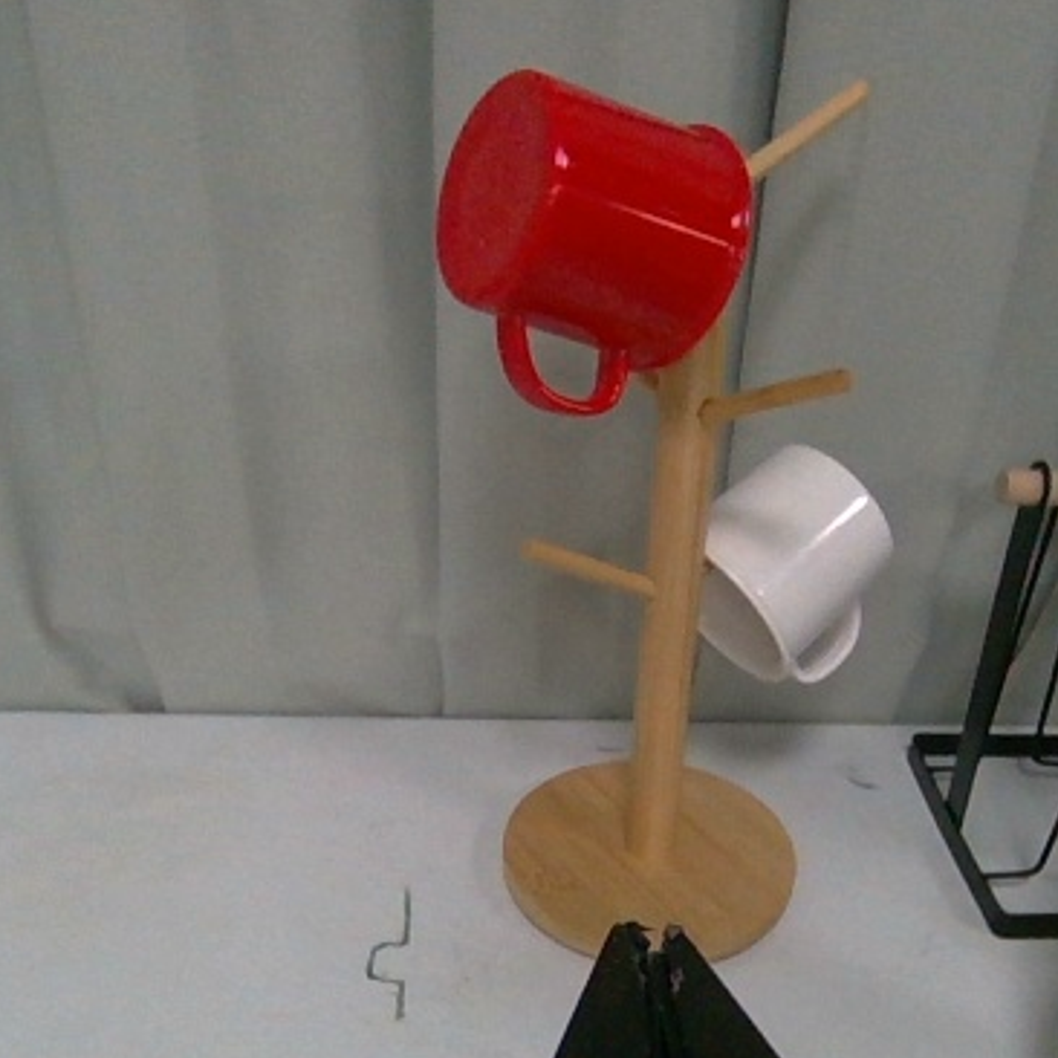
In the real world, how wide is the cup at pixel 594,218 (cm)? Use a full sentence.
The cup at pixel 594,218 is approximately 8.9 cm in width.
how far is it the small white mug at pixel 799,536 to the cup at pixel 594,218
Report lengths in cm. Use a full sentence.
The real-world distance between the small white mug at pixel 799,536 and the cup at pixel 594,218 is approximately 16.2 cm.
